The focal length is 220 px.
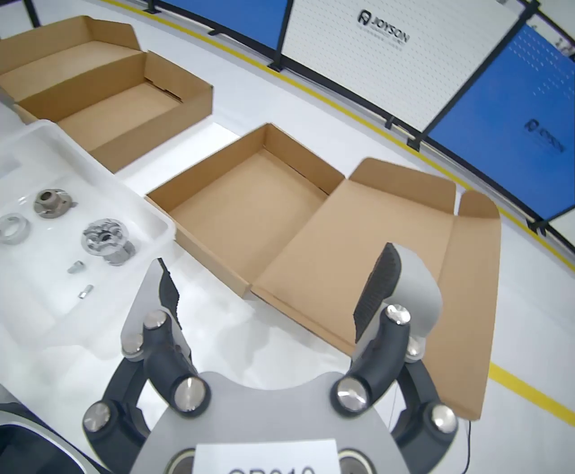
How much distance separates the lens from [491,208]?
0.325m

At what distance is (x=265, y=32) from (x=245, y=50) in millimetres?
246

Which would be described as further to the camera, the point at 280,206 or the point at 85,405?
the point at 280,206

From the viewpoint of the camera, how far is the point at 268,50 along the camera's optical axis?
1353 mm

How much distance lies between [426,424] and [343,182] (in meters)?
0.410

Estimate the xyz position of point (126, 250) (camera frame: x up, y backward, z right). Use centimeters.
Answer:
(-2.2, -32.2, -23.4)

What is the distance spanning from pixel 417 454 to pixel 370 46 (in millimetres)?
1772

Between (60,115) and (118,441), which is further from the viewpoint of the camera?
(60,115)

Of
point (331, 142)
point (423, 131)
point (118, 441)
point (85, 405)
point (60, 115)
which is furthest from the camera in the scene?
point (423, 131)

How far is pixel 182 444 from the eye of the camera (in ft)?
0.160

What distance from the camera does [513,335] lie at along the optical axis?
3.448 ft

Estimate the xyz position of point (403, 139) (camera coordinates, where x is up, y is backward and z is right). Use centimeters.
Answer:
(72.9, -159.1, 91.9)

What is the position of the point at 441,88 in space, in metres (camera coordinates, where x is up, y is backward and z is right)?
(0.948, -1.295, 1.028)

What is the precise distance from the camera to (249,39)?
1349 millimetres

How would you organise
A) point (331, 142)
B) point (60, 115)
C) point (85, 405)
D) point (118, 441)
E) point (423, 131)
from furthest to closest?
point (423, 131) → point (331, 142) → point (60, 115) → point (85, 405) → point (118, 441)

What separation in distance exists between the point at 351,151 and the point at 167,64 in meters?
1.111

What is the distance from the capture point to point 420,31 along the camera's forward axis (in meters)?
1.131

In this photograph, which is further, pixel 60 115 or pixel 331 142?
pixel 331 142

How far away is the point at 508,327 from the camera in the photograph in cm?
106.9

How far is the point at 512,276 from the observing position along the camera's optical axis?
1252 mm

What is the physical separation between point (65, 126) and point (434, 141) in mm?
2007

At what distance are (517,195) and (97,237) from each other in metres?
2.450

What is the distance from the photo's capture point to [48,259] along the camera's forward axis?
0.987ft
